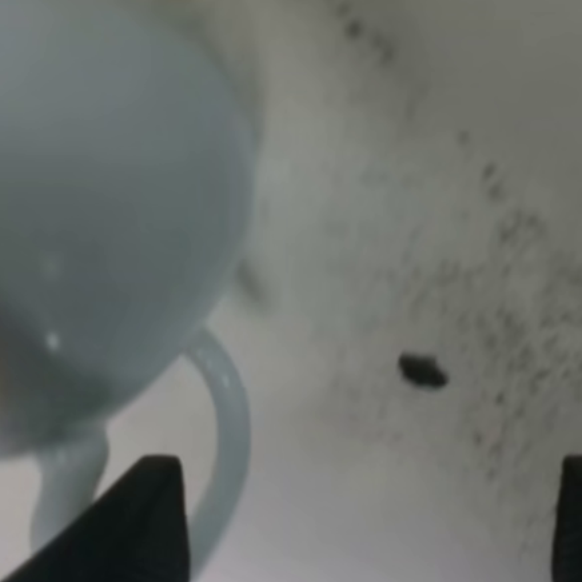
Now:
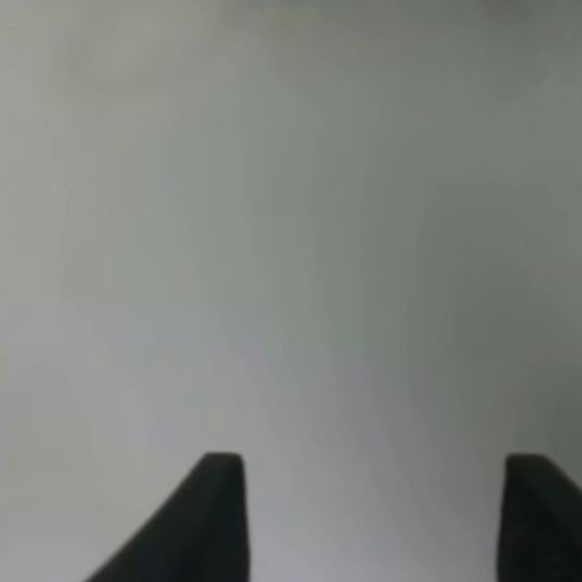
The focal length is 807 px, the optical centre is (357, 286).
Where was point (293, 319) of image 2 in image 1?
out of view
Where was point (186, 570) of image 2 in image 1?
on the gripper
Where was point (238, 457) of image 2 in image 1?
on the gripper
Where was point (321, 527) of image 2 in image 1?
out of view
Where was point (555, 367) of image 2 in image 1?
out of view
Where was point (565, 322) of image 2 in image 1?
out of view
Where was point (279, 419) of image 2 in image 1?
out of view
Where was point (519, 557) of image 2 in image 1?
on the gripper
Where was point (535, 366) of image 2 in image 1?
out of view
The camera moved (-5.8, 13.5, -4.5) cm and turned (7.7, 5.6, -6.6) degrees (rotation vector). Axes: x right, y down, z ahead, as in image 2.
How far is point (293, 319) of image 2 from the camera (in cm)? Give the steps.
In image 1: out of view, so can't triangulate
Depth by eye ≈ 27.4 cm
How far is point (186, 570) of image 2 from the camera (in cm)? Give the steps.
In image 1: it moves with the camera, so can't triangulate
Depth by eye ≈ 8.8 cm
